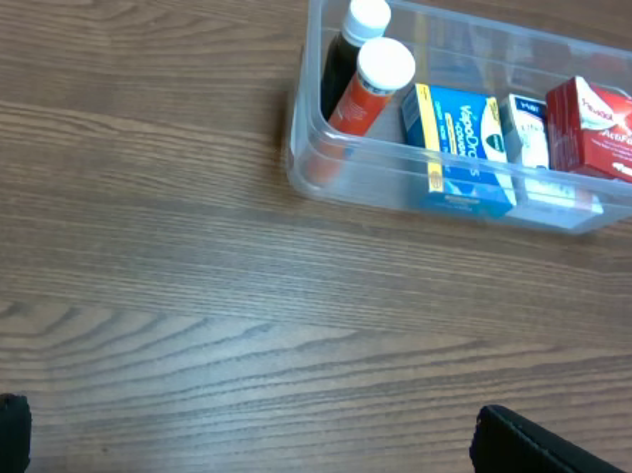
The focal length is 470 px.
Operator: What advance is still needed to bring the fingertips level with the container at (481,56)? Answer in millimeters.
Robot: Approximately 348 millimeters.
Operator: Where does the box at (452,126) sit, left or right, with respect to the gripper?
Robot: Right.
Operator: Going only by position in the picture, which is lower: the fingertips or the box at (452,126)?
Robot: The fingertips.
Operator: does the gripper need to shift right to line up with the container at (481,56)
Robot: Yes.
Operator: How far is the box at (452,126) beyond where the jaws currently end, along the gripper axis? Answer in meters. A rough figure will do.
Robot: Approximately 0.34 meters.
